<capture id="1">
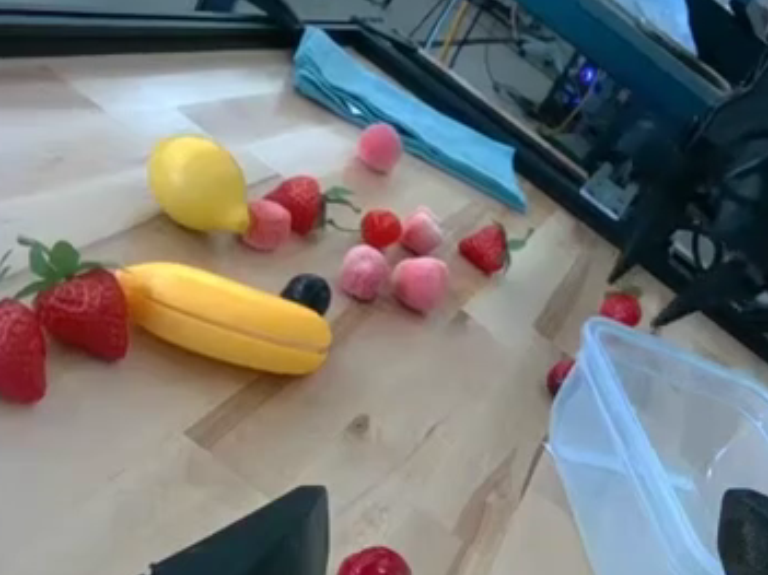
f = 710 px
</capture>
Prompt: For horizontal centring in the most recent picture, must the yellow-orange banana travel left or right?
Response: right

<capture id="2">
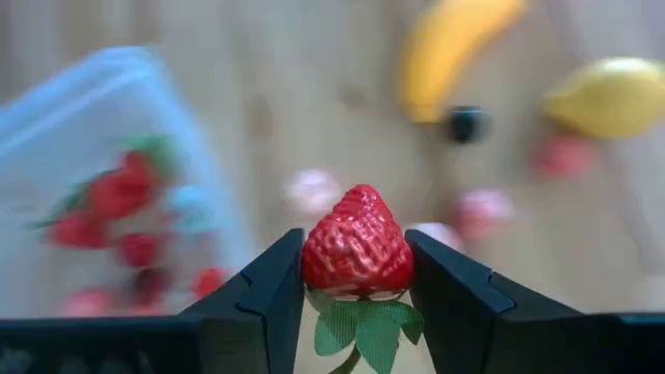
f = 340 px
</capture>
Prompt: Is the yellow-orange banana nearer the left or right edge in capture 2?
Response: right

